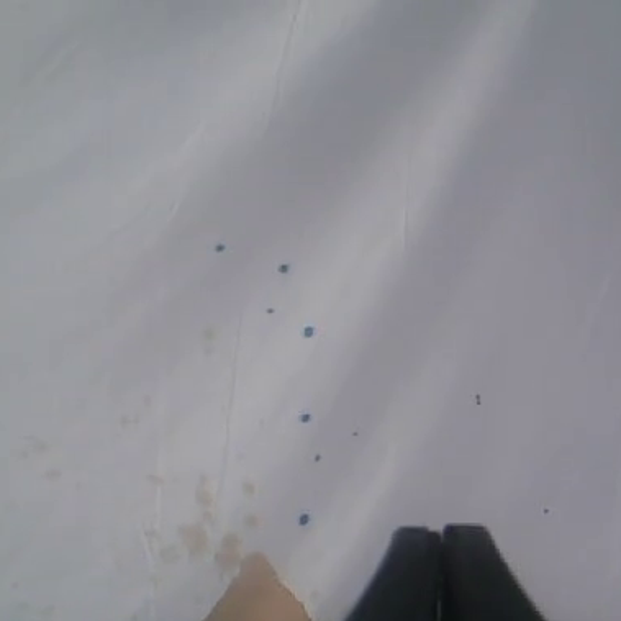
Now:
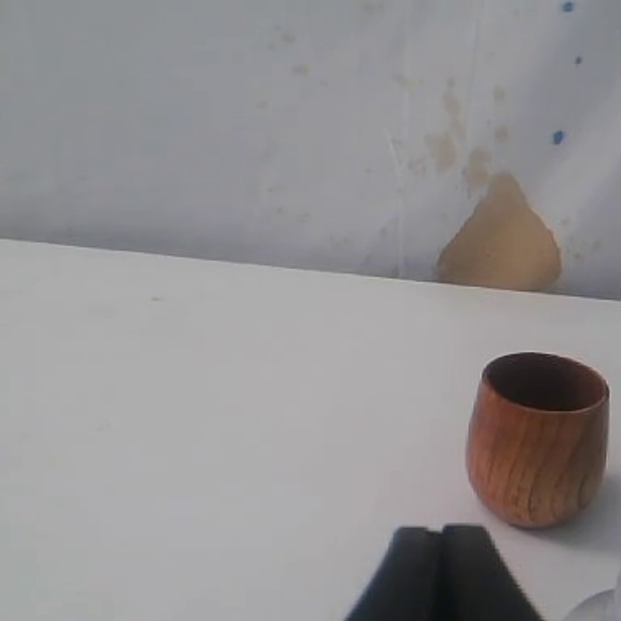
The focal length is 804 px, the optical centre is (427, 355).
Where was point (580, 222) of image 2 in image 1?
[328, 592]
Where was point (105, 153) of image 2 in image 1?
out of view
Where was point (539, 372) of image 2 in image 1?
out of view
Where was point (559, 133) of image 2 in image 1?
[305, 515]
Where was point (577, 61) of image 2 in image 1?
[317, 458]
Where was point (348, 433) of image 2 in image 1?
out of view
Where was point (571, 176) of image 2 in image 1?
[316, 553]
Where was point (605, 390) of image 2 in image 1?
out of view
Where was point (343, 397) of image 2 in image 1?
out of view
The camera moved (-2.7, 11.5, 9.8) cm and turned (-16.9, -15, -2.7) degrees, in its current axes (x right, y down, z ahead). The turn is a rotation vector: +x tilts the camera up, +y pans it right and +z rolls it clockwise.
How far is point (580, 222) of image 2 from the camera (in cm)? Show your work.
Match in image 1: (328, 592)
Lens distortion: small
With the camera's turn undone = (328, 592) rotated by (16.9, 15, 2.7) degrees = (536, 347)
Parallax in y = 347 - 222 = 125 px
Pixels from centre = 347 - 355 = -8 px
Depth = (focal length · move down - pixels from centre · move ahead) / parallax = (804 · 11.5 - (-8) · 9.8) / 125 = (9246 - (-78.4)) / 125 = 9324.4 / 125 = 74.6 cm
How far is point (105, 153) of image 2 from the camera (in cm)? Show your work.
Match in image 1: out of view, so can't triangulate
Estimated depth ≈ 74.9 cm
